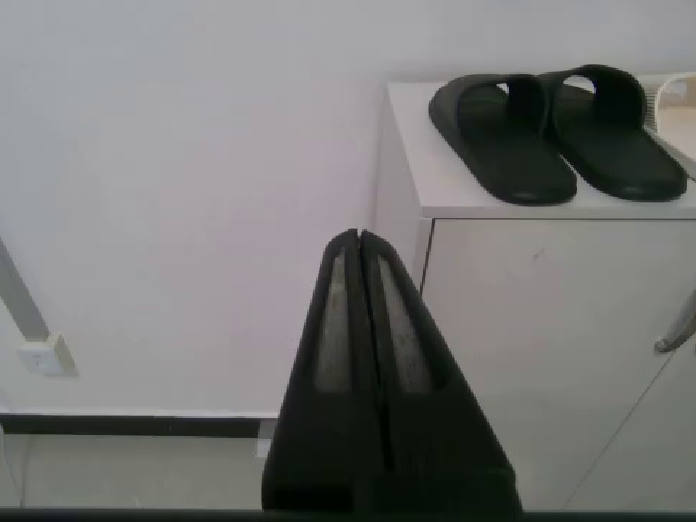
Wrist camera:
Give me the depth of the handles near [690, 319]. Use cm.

35.5 cm

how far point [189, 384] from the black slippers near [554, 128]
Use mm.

671 mm

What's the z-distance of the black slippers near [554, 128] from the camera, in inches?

13.9 in

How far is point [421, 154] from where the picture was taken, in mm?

341 mm

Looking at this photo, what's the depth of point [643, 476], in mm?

523 mm

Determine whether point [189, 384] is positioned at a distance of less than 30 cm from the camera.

No

